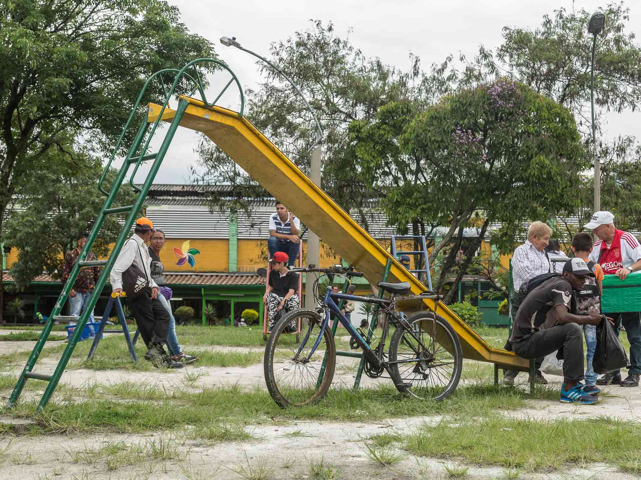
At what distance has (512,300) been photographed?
8542mm

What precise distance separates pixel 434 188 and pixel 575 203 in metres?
4.27

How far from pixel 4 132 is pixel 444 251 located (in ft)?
50.7

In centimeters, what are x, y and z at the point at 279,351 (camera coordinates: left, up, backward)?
(31, -84, -559)

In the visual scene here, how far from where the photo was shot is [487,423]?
4.95 m

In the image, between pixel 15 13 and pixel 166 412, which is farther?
pixel 15 13

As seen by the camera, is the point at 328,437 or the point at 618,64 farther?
the point at 618,64

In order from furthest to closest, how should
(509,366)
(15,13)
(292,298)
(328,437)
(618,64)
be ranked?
1. (618,64)
2. (15,13)
3. (292,298)
4. (509,366)
5. (328,437)

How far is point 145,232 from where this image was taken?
8205mm

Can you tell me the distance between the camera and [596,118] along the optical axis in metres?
25.3

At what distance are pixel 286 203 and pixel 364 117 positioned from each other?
2007cm

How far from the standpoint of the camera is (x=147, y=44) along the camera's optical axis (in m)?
19.7

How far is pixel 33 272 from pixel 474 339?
2866 centimetres

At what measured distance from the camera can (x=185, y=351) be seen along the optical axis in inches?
383

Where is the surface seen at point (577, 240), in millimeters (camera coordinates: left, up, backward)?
(-2363, -7, -6802)

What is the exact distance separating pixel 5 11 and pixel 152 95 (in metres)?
4.15

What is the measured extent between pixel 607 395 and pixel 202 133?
4.26 meters

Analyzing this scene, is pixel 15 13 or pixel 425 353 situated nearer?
pixel 425 353

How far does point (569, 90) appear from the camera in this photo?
2600cm

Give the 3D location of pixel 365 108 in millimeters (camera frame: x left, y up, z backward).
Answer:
(-1561, 4618, -25951)

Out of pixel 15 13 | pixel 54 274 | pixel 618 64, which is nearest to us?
pixel 15 13

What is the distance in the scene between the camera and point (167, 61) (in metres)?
19.7

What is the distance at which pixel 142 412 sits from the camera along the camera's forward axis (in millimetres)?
5118
